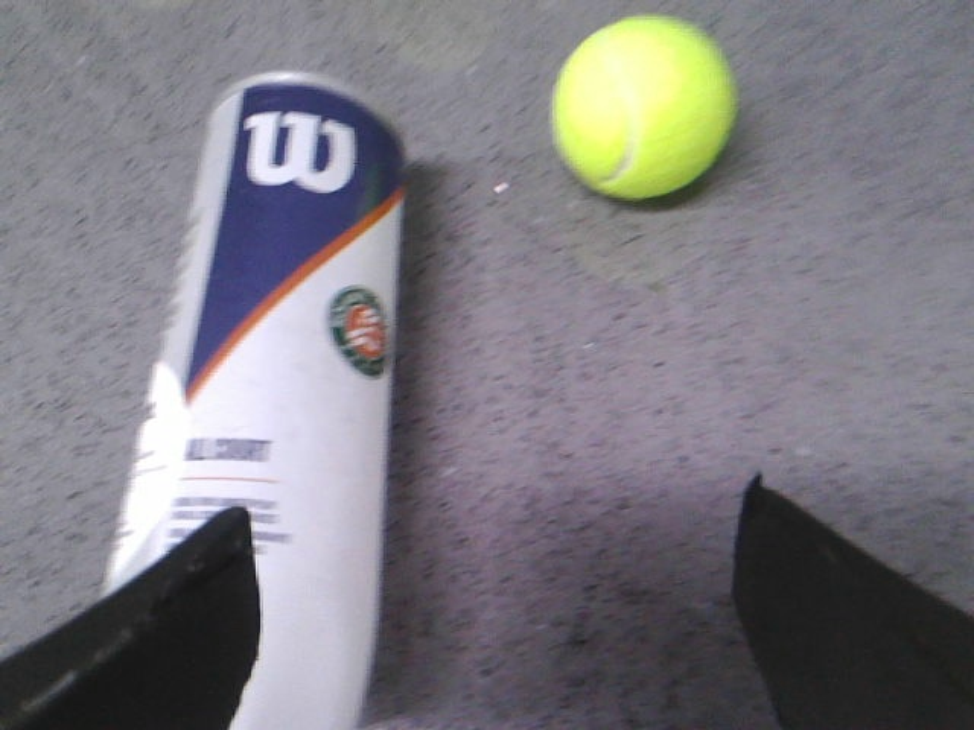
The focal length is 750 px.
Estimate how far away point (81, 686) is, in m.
0.070
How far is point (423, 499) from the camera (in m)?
0.260
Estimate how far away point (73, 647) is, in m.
0.077
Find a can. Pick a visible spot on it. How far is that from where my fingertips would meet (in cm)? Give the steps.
Where the fingertips would meet: pixel (501, 553), depth ~ 11.7 cm
Can: pixel (289, 380), depth ~ 20.9 cm
Forward = object depth - fingertip depth = 20.9 - 11.7 = 9.2 cm
Right of the fingertips ~ -5.7 cm
Down from the fingertips ~ -2.3 cm
Distance = sqrt(forward**2 + right**2 + down**2) = sqrt(9.2**2 + (-5.7)**2 + (-2.3)**2) = 11.1 cm
